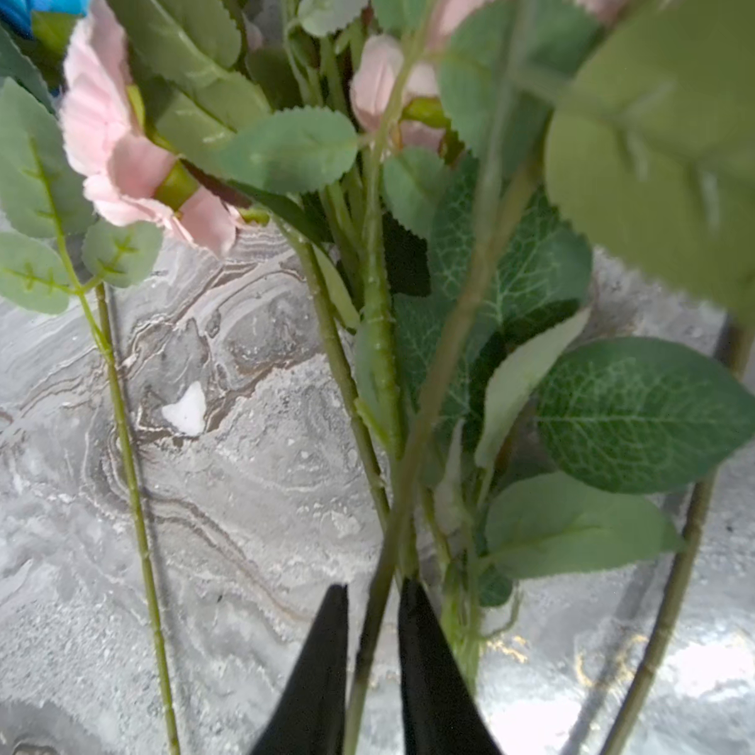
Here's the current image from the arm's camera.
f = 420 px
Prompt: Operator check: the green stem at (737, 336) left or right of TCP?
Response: For the green stem at (737, 336), it's right.

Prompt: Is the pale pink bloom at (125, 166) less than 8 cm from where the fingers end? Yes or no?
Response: No

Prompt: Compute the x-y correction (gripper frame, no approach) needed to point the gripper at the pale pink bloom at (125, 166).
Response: Move the gripper 0.082 m left and 0.082 m up.

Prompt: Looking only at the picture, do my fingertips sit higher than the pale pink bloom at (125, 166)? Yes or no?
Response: No.

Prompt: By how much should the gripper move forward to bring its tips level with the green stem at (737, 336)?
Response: Still 0.042 m.

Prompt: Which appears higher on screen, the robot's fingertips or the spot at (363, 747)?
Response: The robot's fingertips are higher in the picture.

